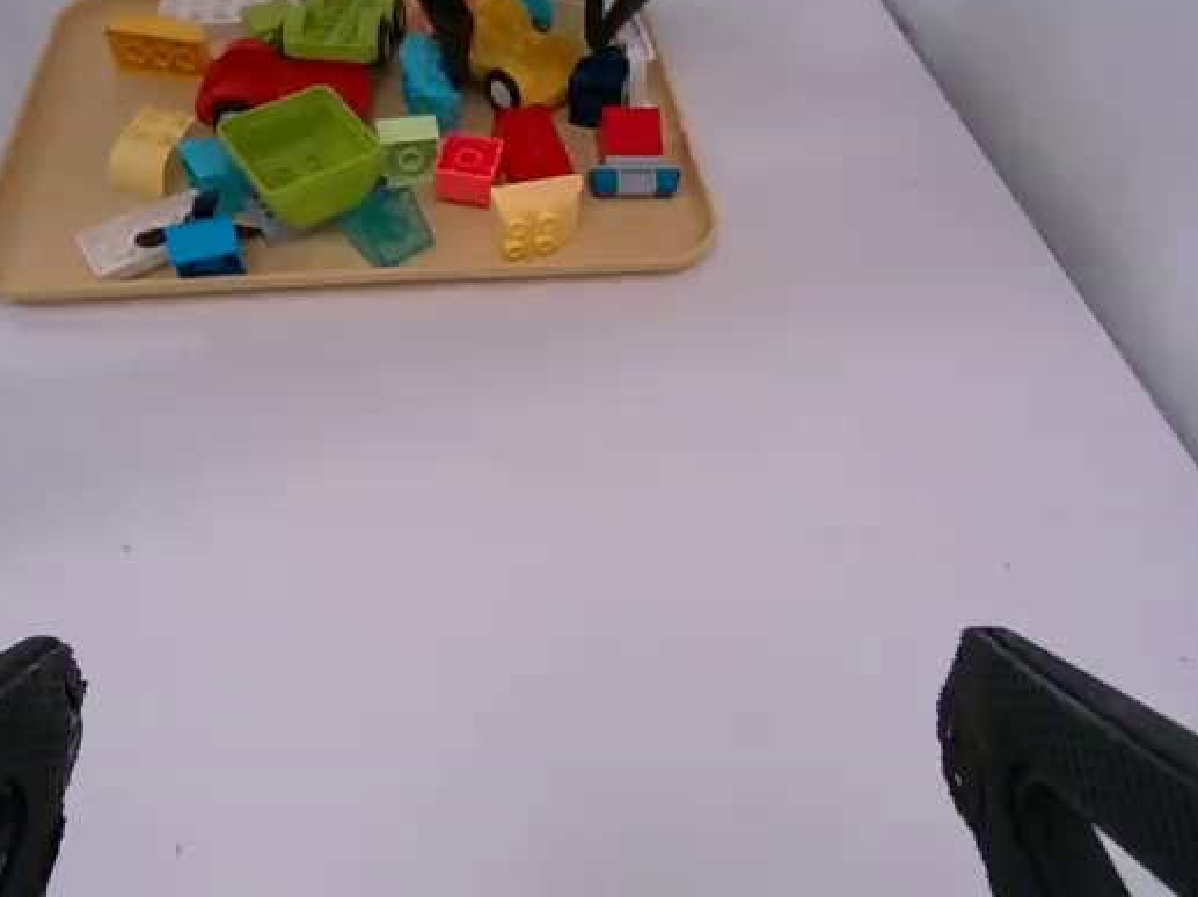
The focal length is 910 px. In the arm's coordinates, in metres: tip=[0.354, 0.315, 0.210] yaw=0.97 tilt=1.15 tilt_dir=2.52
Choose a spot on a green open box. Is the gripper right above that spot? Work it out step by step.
Green open box: at (304, 158)
Spot straight below the gripper: below the image
Error right in the image ≈ -0.102 m
Error up in the image ≈ 0.348 m
Image right, in the arm's axes = (cos(yaw), sin(yaw)) = (cos(0.97), sin(0.97)) = (0.565, 0.825)
Image up, in the arm's axes = (-sin(yaw), cos(yaw)) = (-0.825, 0.565)
Move = error right × image right + error up × image up = -0.102 × (0.565, 0.825) + 0.348 × (-0.825, 0.565) = (-0.345, 0.112) m
Target = tip + move = (0.354, 0.315) + (-0.345, 0.112) = (0.009, 0.427) m
Distance to move = √((-0.345)² + 0.112²) = 0.363 m
Lined up (within 0.02 m)? 0.363 ≥ 0.02, so no
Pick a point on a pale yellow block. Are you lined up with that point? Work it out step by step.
Pale yellow block: at (538, 216)
Spot straight below the gripper: below the image
Error right in the image ≈ 0.019 m
Error up in the image ≈ 0.308 m
Image right, in the arm's axes = (cos(yaw), sin(yaw)) = (cos(0.97), sin(0.97)) = (0.565, 0.825)
Image up, in the arm's axes = (-sin(yaw), cos(yaw)) = (-0.825, 0.565)
Move = error right × image right + error up × image up = 0.019 × (0.565, 0.825) + 0.308 × (-0.825, 0.565) = (-0.243, 0.190) m
Target = tip + move = (0.354, 0.315) + (-0.243, 0.190) = (0.111, 0.505) m
Distance to move = √((-0.243)² + 0.190²) = 0.308 m
Lined up (within 0.02 m)? 0.308 ≥ 0.02, so no
